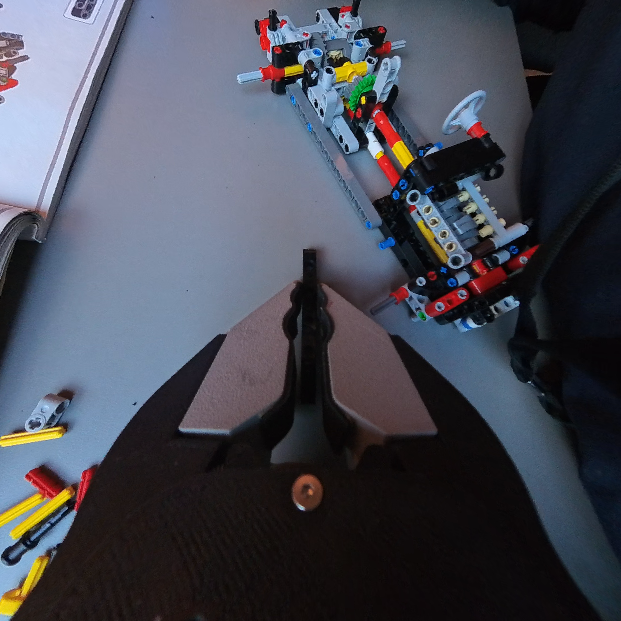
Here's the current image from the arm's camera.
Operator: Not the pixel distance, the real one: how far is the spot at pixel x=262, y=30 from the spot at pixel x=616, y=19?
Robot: About 20.2 centimetres
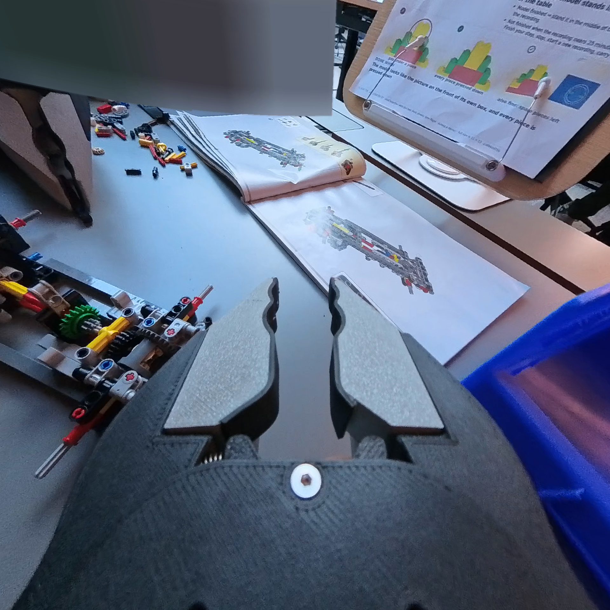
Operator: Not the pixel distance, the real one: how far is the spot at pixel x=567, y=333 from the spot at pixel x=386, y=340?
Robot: About 16.1 centimetres
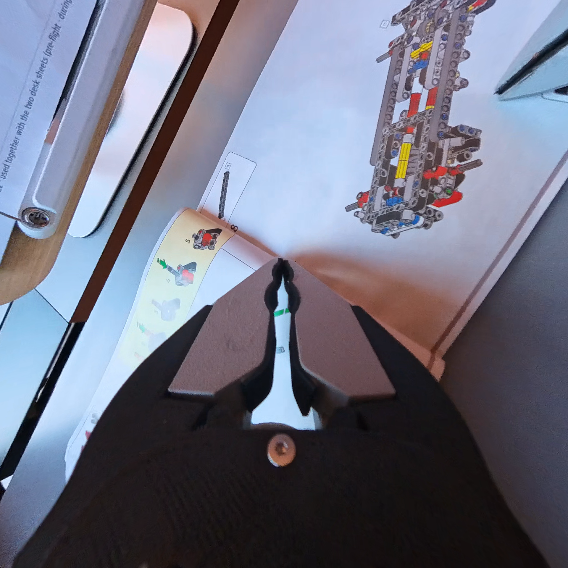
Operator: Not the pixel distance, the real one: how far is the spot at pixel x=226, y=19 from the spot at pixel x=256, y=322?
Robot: About 25.9 centimetres
